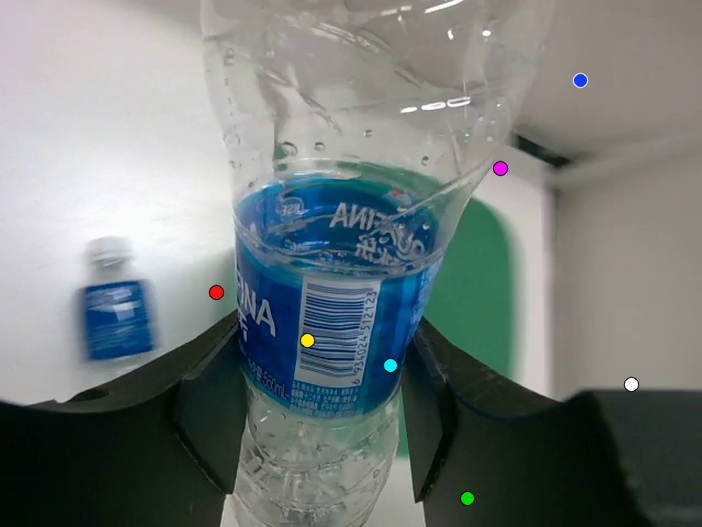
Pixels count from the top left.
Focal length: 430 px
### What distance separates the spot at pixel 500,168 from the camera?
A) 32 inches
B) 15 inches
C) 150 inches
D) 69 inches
A

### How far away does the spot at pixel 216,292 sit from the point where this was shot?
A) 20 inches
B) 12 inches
A

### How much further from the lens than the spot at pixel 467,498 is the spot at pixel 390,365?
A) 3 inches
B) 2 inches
B

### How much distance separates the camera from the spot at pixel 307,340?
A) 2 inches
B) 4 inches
B

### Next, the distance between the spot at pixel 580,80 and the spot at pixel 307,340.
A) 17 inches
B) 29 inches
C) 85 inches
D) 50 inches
B

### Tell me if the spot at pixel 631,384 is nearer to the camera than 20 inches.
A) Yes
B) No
B

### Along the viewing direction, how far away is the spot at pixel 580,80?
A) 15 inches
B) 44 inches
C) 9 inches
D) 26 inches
D

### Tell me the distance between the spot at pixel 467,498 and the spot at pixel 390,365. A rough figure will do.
2 inches

